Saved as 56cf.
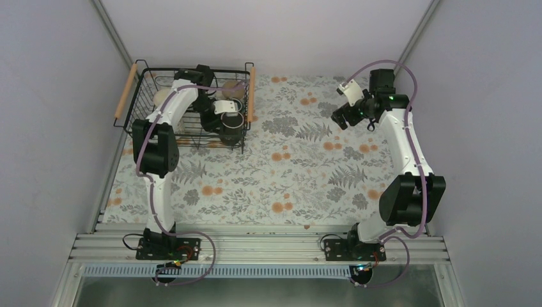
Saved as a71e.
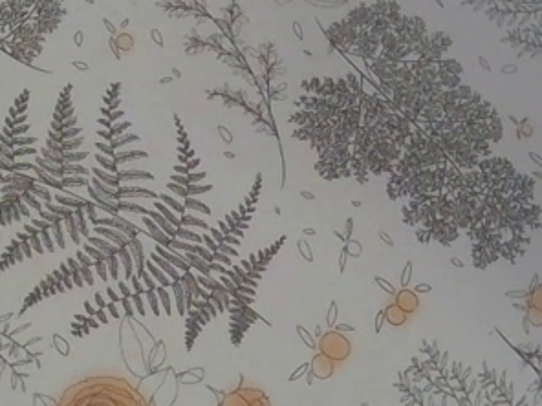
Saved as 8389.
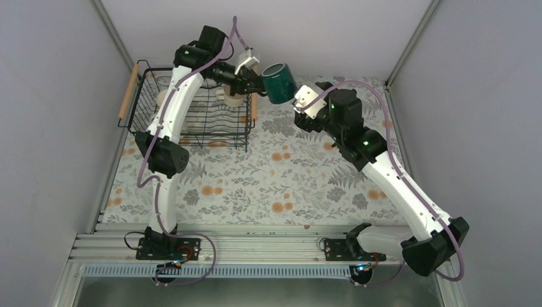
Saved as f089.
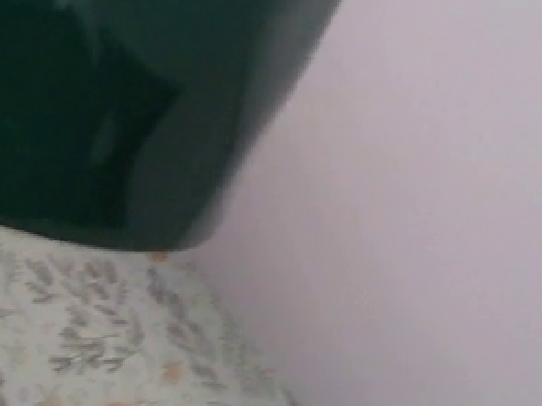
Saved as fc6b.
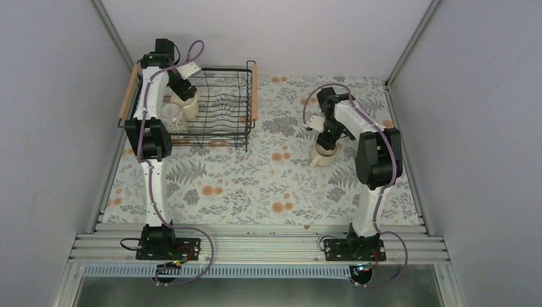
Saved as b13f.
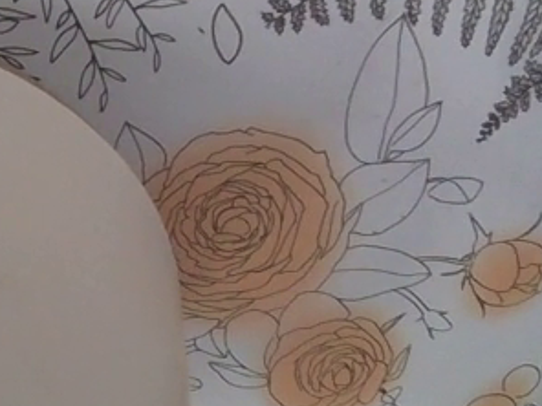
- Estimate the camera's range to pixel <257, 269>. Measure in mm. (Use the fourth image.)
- Pixel <257, 269> sits about 617 mm away.
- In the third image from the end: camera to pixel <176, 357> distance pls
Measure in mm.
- Close to 575 mm.
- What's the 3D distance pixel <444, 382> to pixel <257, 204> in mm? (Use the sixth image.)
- I'd say 65 mm.
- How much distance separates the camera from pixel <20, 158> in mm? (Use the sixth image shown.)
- It's 85 mm away.
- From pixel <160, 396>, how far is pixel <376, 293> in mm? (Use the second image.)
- Straight line: 99 mm.
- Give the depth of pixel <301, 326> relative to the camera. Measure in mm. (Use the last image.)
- About 154 mm.
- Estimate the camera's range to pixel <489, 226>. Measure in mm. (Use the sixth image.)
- It's about 152 mm away.
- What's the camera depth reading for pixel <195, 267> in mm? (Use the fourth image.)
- That's 636 mm.
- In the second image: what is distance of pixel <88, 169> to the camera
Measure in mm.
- Around 318 mm.
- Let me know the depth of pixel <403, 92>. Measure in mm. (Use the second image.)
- Around 358 mm.
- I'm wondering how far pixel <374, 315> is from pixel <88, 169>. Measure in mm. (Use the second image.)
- They're about 133 mm apart.
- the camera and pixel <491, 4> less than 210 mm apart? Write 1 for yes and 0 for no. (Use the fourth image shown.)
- 0
